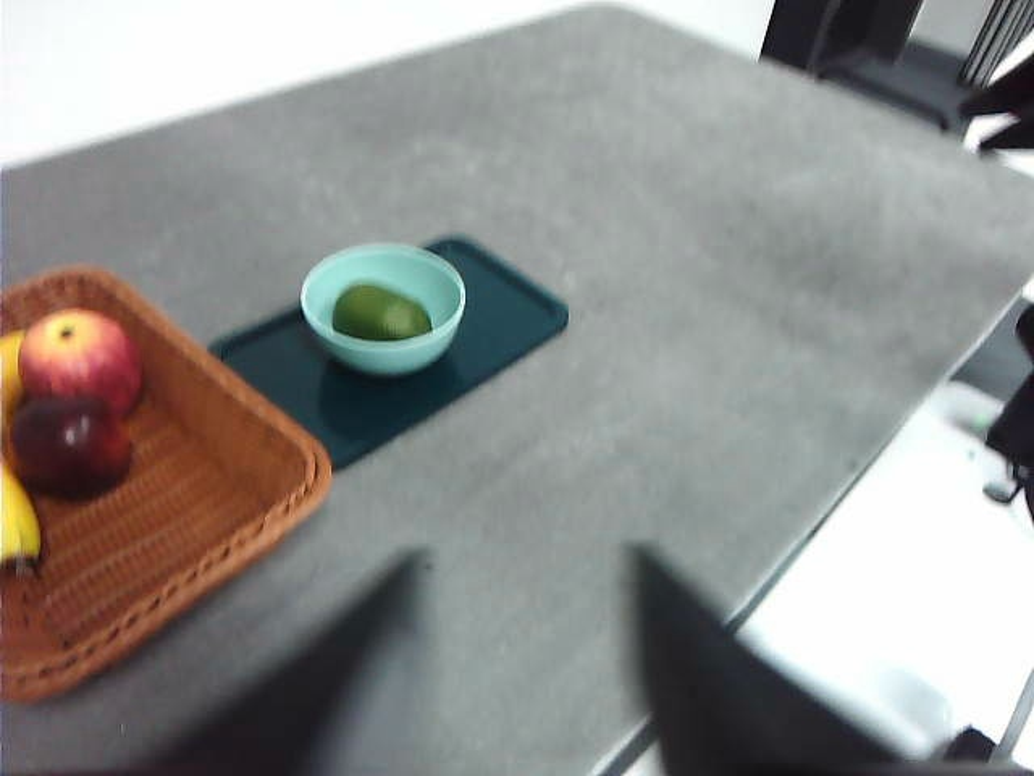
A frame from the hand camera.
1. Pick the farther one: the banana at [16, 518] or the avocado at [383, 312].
The avocado
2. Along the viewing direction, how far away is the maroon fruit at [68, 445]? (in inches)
16.9 in
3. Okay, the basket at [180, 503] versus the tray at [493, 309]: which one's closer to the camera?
The basket
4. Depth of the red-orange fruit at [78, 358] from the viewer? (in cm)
46.3 cm
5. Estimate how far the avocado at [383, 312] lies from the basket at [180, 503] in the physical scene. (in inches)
7.5 in
